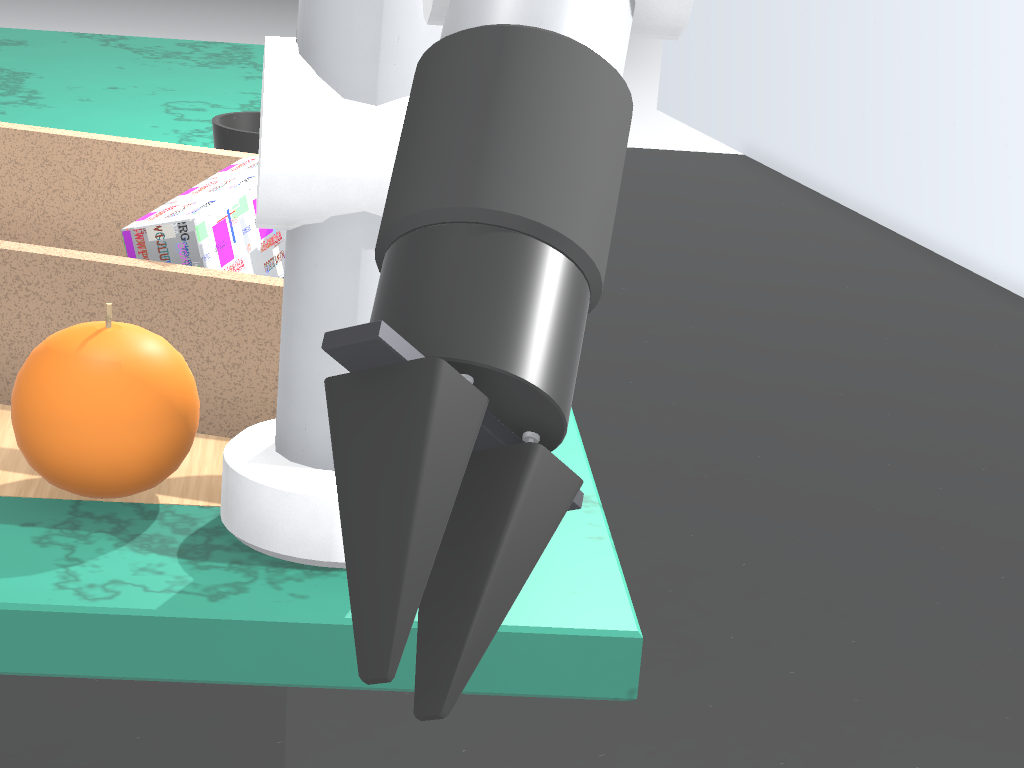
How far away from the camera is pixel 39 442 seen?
103.0cm

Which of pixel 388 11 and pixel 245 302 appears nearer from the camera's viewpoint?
pixel 388 11

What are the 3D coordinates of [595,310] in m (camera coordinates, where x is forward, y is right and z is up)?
(4.345, 0.145, 0.128)

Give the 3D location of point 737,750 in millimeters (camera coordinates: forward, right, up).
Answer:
(2680, 242, -393)

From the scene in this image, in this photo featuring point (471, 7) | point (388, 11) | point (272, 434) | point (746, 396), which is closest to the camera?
point (471, 7)

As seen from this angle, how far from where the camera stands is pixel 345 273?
0.987m

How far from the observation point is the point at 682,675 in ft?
9.383

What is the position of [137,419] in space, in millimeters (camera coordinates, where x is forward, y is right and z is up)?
(1025, -153, -15)

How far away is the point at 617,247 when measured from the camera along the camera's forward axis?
188.85 inches

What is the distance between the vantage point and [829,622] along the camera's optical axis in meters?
3.050

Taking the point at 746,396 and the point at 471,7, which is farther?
the point at 746,396

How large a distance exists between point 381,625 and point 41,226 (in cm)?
79.1

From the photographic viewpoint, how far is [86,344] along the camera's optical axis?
1.033 metres

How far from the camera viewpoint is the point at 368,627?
0.671m

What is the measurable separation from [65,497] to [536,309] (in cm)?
40.8

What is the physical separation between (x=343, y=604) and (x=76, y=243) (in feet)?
1.645

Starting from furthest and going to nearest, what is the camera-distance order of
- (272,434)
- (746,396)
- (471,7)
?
(746,396), (272,434), (471,7)

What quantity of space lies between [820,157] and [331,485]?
14.769ft

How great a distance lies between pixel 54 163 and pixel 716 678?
160.9 cm

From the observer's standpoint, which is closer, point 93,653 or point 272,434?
point 93,653

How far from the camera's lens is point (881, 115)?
515.0 centimetres

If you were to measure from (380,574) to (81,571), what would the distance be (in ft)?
1.106

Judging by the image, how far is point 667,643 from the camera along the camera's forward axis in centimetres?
294.7
